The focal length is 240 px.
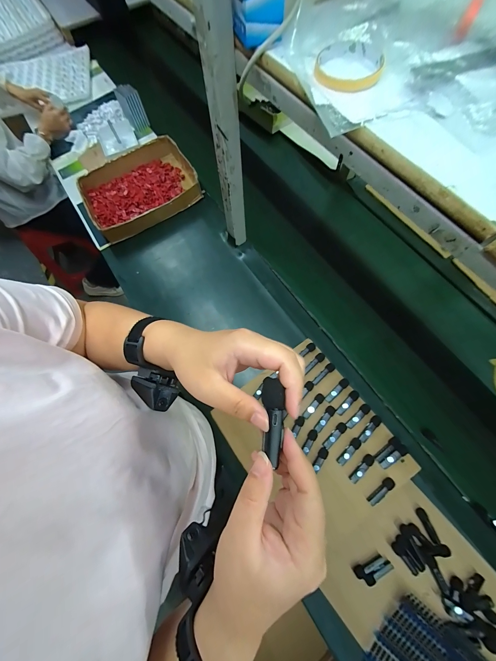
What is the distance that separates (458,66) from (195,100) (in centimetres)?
125.6

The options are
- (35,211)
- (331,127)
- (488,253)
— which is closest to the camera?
(488,253)

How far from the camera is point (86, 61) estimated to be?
3.560 ft

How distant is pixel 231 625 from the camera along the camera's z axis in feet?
0.522

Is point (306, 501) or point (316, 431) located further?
point (316, 431)

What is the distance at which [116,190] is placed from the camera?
832 mm

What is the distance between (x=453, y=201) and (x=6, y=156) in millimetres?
1318

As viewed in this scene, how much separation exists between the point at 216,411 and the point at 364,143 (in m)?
0.535

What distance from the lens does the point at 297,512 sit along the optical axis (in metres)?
0.161

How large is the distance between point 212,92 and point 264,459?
556 mm

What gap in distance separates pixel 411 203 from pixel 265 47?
11.37 inches

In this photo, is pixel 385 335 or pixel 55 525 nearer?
pixel 55 525

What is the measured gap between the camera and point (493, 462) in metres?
0.541

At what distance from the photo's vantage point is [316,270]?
0.757 m

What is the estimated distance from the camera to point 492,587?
18.77 inches

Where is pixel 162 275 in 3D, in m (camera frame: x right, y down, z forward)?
(-0.274, -0.177, 0.777)

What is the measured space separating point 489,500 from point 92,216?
1.300 meters

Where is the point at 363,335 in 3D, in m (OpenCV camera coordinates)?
(0.354, 0.016, 0.747)

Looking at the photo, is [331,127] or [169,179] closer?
[331,127]

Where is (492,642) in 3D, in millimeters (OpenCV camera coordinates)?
(447, 570, 444)

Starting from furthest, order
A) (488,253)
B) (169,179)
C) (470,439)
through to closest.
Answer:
(169,179), (470,439), (488,253)

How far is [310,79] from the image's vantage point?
0.988ft

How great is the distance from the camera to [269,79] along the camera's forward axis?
0.342 m
